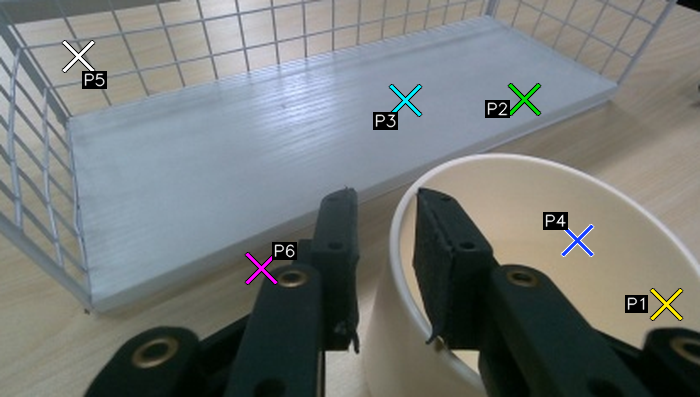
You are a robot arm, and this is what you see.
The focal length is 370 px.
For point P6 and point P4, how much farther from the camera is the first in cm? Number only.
5.3
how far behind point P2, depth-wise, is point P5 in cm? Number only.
4.3
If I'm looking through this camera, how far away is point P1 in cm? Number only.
9.6
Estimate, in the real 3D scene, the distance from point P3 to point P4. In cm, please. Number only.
16.6
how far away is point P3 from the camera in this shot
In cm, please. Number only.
27.4
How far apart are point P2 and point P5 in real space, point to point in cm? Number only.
38.2
